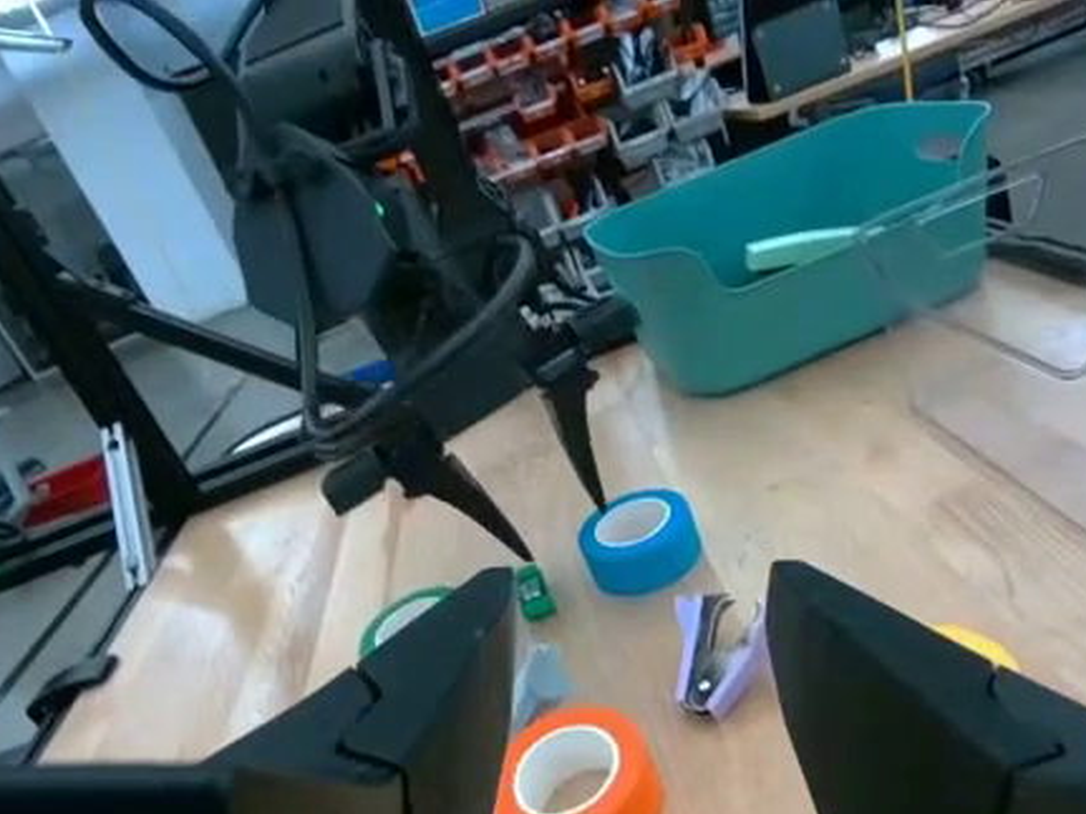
Operator: Tell me the width of the blue tape roll in the real world. Report lengths in centimeters. Answer in JSON.
Robot: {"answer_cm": 6.1}
Operator: Estimate the distance between the camera and the blue tape roll. Report lengths in centimeters. Answer in JSON.
Robot: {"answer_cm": 45.6}
